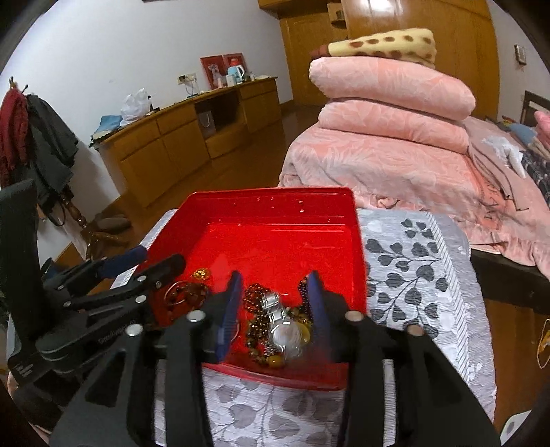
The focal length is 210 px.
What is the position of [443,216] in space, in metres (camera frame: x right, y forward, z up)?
(0.284, 0.276, 0.016)

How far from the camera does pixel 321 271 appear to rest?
25.3 cm

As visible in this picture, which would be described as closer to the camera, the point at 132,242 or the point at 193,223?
the point at 193,223

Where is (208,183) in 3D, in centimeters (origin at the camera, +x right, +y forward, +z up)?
(-51.4, 154.6, 32.1)

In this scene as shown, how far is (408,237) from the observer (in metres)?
0.26

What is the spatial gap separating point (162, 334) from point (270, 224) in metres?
0.27

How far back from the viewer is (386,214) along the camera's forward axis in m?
0.30

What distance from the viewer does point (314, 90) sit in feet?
10.25

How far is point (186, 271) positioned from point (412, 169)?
62.7 cm

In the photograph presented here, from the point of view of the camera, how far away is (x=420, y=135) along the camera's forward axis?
57.9 cm

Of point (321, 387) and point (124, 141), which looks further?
point (124, 141)

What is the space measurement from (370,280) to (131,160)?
60.51 inches

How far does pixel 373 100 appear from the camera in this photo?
24.12 inches

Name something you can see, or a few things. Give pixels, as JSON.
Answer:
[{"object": "silver watch", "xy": [287, 332]}]

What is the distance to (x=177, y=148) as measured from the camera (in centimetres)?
145.6

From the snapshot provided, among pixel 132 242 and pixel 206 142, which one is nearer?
pixel 132 242

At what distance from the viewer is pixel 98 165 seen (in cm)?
124.4

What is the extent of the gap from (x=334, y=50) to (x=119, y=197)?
6.245 feet
